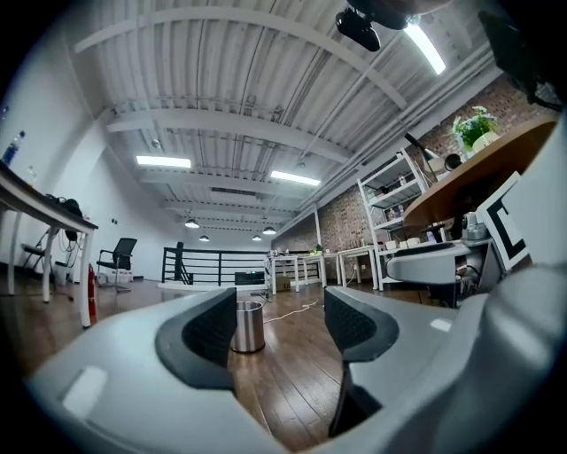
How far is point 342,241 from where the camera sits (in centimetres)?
340.0

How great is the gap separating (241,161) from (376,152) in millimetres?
3252

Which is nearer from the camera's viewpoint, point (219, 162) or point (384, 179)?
point (384, 179)

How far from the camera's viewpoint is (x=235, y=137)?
2.363 m

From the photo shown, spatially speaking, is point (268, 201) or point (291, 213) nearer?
point (268, 201)

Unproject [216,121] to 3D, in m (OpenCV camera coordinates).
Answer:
(-1.056, -1.650, 1.699)

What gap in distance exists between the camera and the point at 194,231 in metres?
6.100

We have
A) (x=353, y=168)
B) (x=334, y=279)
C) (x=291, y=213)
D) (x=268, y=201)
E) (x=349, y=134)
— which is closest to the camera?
(x=349, y=134)

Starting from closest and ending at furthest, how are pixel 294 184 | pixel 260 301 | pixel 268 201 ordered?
1. pixel 260 301
2. pixel 294 184
3. pixel 268 201

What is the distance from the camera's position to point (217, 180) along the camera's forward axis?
3399 mm

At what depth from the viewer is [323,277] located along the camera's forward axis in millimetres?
2815

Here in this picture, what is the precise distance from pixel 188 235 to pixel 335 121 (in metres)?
7.400

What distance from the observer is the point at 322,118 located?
6.740 ft

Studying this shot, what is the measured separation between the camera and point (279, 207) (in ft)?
18.602

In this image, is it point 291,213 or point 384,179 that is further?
point 291,213

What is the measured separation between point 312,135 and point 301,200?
9.406 ft

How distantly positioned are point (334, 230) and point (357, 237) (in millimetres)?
831

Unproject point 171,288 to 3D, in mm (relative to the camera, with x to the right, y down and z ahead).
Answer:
(-2544, 1488, 2357)

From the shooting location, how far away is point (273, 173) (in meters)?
2.689

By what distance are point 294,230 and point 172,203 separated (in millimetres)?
5290

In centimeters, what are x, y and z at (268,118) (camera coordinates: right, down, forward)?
(-24.8, -192.1, 205.3)

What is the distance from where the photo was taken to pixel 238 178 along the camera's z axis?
11.951 feet

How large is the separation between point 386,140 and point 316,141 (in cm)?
148.5
